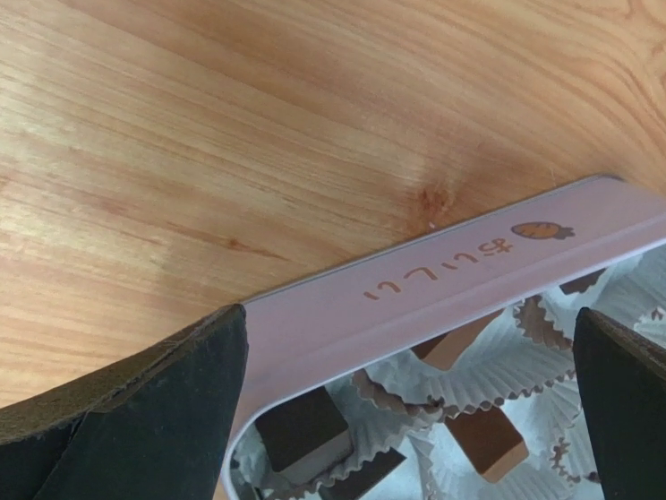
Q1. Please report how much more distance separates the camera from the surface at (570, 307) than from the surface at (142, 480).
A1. That's about 0.111 m.

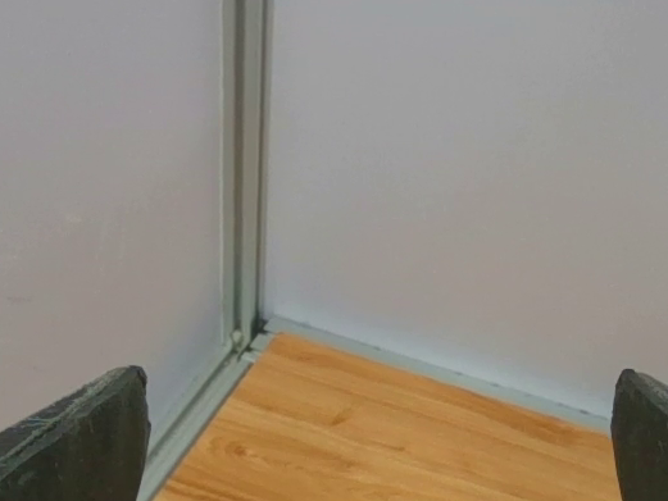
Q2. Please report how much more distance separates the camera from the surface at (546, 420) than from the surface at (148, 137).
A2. That's about 0.105 m.

